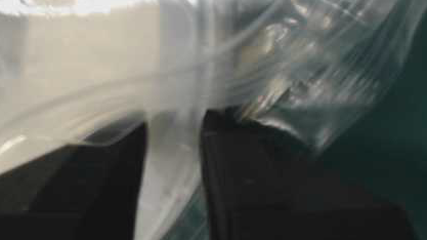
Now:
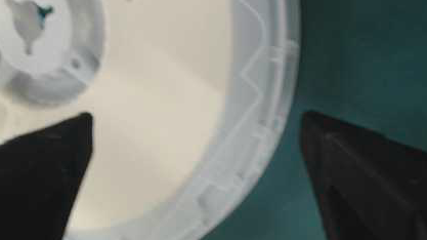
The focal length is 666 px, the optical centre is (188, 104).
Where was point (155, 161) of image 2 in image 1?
out of view
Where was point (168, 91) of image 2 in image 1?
out of view
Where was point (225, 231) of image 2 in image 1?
out of view
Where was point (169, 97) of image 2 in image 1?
out of view
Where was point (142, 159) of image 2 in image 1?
out of view
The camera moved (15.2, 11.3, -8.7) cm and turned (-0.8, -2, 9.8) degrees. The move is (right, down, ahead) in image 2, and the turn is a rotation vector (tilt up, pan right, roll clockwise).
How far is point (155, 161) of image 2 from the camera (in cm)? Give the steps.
Same point in image 1: out of view, so can't triangulate
Depth ≈ 20.9 cm
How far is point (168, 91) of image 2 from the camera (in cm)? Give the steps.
Same point in image 1: out of view, so can't triangulate
Depth ≈ 20.1 cm
